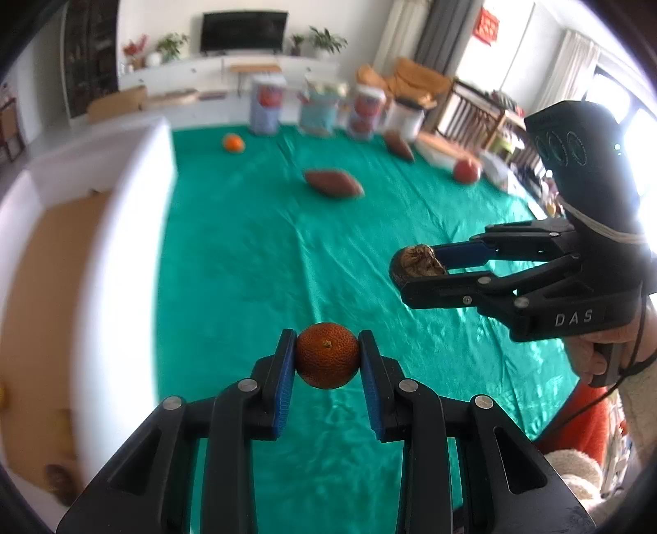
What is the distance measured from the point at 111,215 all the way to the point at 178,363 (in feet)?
0.442

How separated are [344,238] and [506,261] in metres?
0.305

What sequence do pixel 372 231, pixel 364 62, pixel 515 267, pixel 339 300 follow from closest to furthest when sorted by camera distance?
pixel 339 300, pixel 372 231, pixel 515 267, pixel 364 62

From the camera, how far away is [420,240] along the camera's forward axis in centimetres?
33.9

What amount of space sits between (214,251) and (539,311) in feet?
0.930

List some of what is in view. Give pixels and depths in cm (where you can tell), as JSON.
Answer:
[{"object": "red apple", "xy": [467, 171], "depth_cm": 46.4}, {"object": "green tablecloth", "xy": [255, 255], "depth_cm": 26.6}, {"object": "white box", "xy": [103, 255]}, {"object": "sweet potato", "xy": [333, 184], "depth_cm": 33.1}, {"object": "brown fruit", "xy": [421, 262], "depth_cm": 16.2}, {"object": "small rough orange fruit", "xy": [327, 355], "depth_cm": 10.5}]

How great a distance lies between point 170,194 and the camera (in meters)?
0.292

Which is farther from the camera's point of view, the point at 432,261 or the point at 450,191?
the point at 450,191

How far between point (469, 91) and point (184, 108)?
253.6 cm

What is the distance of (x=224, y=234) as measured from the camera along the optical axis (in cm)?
27.3

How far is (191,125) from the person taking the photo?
1420 mm

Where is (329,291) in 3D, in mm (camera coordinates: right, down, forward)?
(5, 20, 260)

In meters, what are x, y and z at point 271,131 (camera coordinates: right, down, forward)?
(-0.104, -0.271, 0.430)

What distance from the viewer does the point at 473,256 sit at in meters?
0.165

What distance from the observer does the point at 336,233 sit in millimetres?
310

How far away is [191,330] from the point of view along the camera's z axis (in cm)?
20.3

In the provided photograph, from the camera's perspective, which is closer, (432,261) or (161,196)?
(432,261)

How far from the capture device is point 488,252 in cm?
16.1
